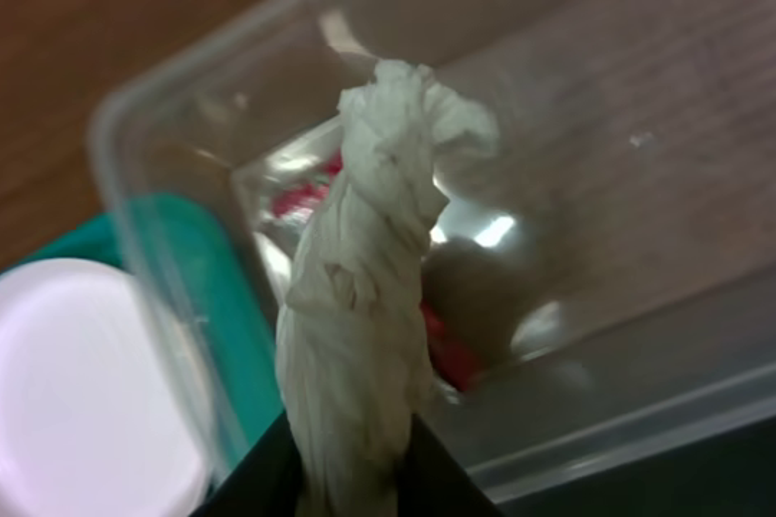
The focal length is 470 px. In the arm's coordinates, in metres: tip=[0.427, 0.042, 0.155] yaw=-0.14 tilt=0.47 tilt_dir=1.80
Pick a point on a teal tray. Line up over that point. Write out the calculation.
Teal tray: pixel (239, 332)
Spot straight below the gripper: (346, 427)
Gap right in the image ≈ -0.090 m
Gap up in the image ≈ -0.007 m (measured parallel to the ground, though from here the point appears above the landing spot)
Image right, in the arm's axes = (cos(yaw), sin(yaw)) = (cos(-0.14), sin(-0.14)) = (0.990, -0.140)
Image up, in the arm's axes = (-sin(yaw), cos(yaw)) = (0.140, 0.990)
Move = gap right · image right + gap up · image up = -0.090 · (0.990, -0.140) + (-0.007) · (0.140, 0.990) = (-0.090, 0.006) m
Target = tip + move = (0.427, 0.042) + (-0.090, 0.006) = (0.337, 0.048) m
Distance to move = √((-0.090)² + 0.006²) = 0.090 m
Lined up to begin with (within 0.02 m)? 0.090 ≥ 0.02, so no
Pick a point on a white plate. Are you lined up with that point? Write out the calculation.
White plate: pixel (62, 443)
Spot straight below the gripper: (346, 427)
Gap right in the image ≈ -0.207 m
Gap up in the image ≈ -0.080 m
Image right, in the arm's axes = (cos(yaw), sin(yaw)) = (cos(-0.14), sin(-0.14)) = (0.990, -0.140)
Image up, in the arm's axes = (-sin(yaw), cos(yaw)) = (0.140, 0.990)
Move = gap right · image right + gap up · image up = -0.207 · (0.990, -0.140) + (-0.080) · (0.140, 0.990) = (-0.216, -0.050) m
Target = tip + move = (0.427, 0.042) + (-0.216, -0.050) = (0.211, -0.008) m
Distance to move = √((-0.216)² + (-0.050)²) = 0.222 m
Lined up (within 0.02 m)? 0.222 ≥ 0.02, so no
